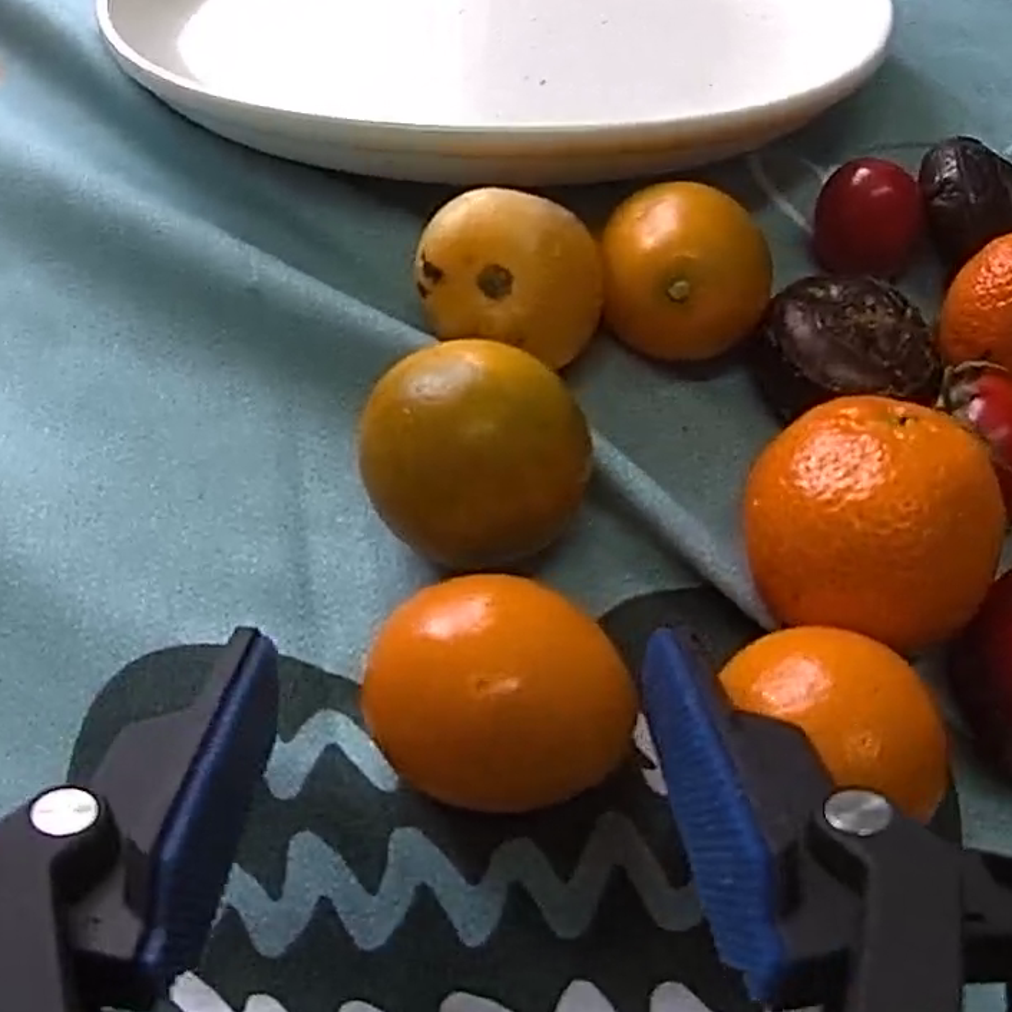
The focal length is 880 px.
Which one is deeper in the image, the tomato located at [872, 205] or the white plate located at [457, 10]?
white plate

Does the orange fruit located at [498, 697] measure less than 21 mm from side to side?
Nope

What's the length of the vector from the white plate located at [457, 10] to the tomato located at [872, 205]? Use mm. Roughly is fine.
157

